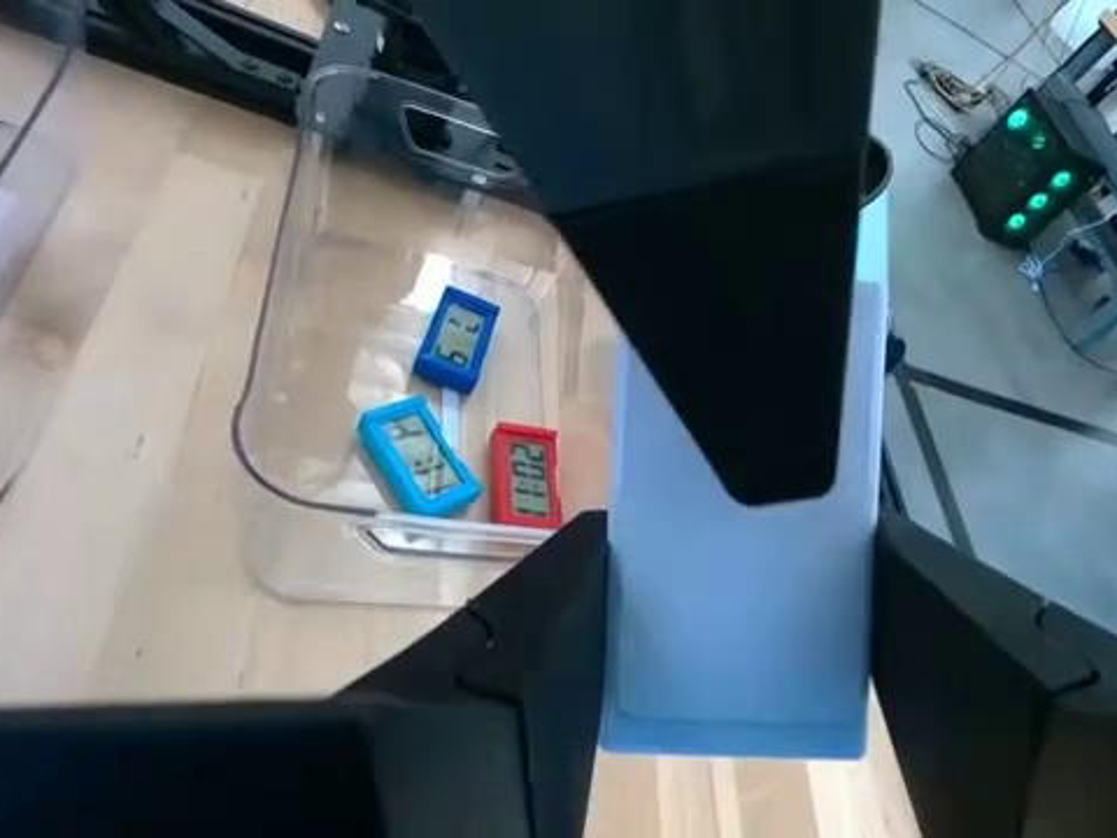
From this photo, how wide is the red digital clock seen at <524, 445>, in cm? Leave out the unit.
3.5
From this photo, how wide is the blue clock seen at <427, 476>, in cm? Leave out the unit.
3.5
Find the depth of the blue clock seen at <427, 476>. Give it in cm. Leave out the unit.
37.7
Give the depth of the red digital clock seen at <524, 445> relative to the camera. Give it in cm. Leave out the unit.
41.7
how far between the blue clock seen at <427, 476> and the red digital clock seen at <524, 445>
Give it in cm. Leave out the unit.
5.9
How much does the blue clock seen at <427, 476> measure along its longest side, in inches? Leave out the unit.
2.5
